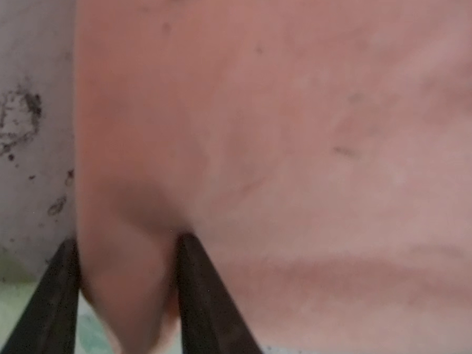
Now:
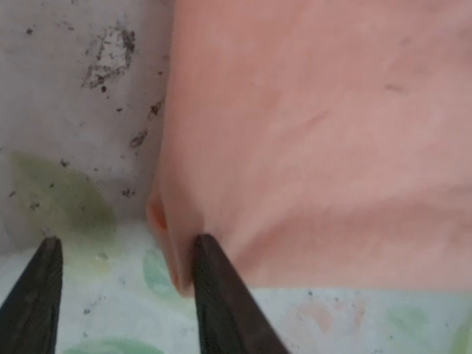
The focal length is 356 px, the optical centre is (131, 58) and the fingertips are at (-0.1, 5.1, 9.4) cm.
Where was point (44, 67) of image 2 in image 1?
out of view
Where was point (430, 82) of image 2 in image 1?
[387, 143]
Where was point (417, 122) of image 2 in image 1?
[374, 186]
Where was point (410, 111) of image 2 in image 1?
[364, 175]
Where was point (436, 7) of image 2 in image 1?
[394, 53]
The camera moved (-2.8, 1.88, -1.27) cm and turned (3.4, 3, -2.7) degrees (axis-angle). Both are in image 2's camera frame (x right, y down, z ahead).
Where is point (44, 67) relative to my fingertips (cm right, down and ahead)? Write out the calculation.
Match in image 1: out of view, so can't triangulate
Estimated depth ≈ 9.4 cm
Right of the camera = (x − centre x) × depth ÷ focal length = (44 − 131) × 9.4 ÷ 356 = -2.3 cm
Down from the camera = (y − centre y) × depth ÷ focal length = (67 − 58) × 9.4 ÷ 356 = 0.2 cm
Offset = (right, down, depth) − fingertips = (-2.3, 0.2, 9.4) − (-0.1, 5.1, 9.4) = (-2.2, -4.9, 0.0) cm
If I closed now, would that point be between the fingertips? no
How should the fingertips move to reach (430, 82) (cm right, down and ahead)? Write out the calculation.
Match in image 1: (387, 143)
Lens distortion: small
Corrected for the turn = (387, 143) rotated by (-3.4, -3, 2.7) degrees = (359, 174)
Disparity in y = 174 − 82 = 92 px
Pixels from centre = 174 − 58 = 116 px
Depth = (focal length × move down − pixels from centre × move ahead) ÷ disparity = (356 × 1.88 − 116 × (-1.27)) ÷ 92 = (669.28 − (-147.32)) ÷ 92 = 816.6 ÷ 92 = 8.9 cm
Right of the camera = (x − centre x) × depth ÷ focal length = (430 − 131) × 8.9 ÷ 356 = 7.5 cm
Down from the camera = (y − centre y) × depth ÷ focal length = (82 − 58) × 8.9 ÷ 356 = 0.6 cm
Offset = (right, down, depth) − fingertips = (7.5, 0.6, 8.9) − (-0.1, 5.1, 9.4) = (7.6, -4.5, -0.5) cm
If I closed now, would that point be between the fingertips? no
